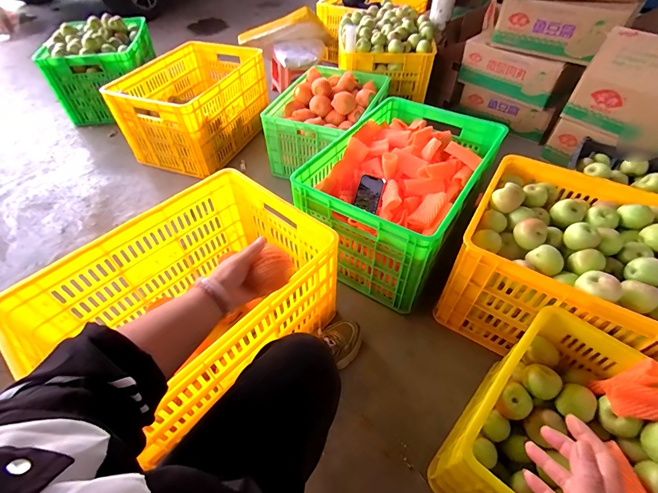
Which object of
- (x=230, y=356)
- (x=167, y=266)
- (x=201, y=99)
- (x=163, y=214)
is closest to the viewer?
(x=230, y=356)

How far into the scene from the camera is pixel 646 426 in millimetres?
564

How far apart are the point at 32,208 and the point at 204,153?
25.76 inches

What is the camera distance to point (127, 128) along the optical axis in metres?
1.338

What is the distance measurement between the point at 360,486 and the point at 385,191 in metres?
0.713

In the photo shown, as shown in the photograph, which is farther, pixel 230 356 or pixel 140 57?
pixel 140 57

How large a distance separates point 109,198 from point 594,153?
1.713 meters

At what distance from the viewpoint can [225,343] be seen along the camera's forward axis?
592 mm

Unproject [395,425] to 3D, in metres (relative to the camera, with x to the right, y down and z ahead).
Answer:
(0.162, 0.434, 0.798)

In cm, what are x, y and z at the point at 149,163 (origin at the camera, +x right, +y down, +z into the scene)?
(-77.8, -35.9, 142.3)

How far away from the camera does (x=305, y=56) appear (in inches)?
63.18

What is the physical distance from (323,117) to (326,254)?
0.757 meters

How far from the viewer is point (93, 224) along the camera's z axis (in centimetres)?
120.0

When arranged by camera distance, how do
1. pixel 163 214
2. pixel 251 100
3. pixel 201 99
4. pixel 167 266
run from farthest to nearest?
1. pixel 251 100
2. pixel 201 99
3. pixel 167 266
4. pixel 163 214

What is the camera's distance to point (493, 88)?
1.470 metres

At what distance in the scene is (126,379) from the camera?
13.63 inches

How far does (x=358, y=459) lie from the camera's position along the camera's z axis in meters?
0.700

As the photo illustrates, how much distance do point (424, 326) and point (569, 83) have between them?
107.9cm

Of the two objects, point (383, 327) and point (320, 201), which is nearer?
point (320, 201)

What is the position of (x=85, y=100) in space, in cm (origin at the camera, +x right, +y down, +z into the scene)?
(-111.3, -66.8, 150.2)

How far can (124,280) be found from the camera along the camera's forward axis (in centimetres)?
83.1

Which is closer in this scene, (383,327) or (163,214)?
(163,214)

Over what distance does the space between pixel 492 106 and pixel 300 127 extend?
36.37 inches
